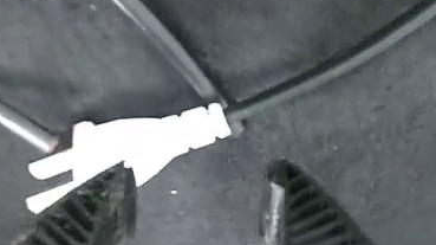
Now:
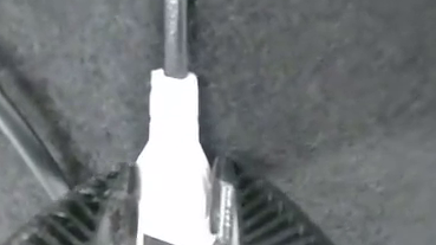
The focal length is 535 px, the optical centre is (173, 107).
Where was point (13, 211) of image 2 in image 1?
[153, 102]
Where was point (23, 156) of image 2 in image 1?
[149, 35]
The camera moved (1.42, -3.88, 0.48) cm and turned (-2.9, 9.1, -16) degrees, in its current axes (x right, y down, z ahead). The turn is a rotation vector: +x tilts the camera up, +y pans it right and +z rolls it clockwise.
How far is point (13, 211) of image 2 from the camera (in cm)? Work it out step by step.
Same point in image 1: (153, 102)
Lens distortion: small
With the camera's turn undone = (153, 102) rotated by (2.9, -9.1, 16) degrees = (74, 57)
Disparity in y = 57 - 211 = -154 px
Pixels from centre = 57 - 107 = -50 px
Depth = (focal length * move down - pixels from centre * move ahead) / disparity = (535 * (-3.88) - (-50) * 0.48) / (-154) = (-2075.8 - (-24)) / (-154) = -2051.8 / (-154) = 13.3 cm
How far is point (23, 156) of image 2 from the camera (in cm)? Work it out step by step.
Same point in image 1: (149, 35)
Lens distortion: small
With the camera's turn undone = (149, 35) rotated by (2.9, -9.1, 16) degrees = (88, -10)
Disparity in y = -10 - 156 = -166 px
Pixels from centre = -10 - 107 = -117 px
Depth = (focal length * move down - pixels from centre * move ahead) / disparity = (535 * (-3.88) - (-117) * 0.48) / (-166) = (-2075.8 - (-56.16)) / (-166) = -2019.64 / (-166) = 12.2 cm
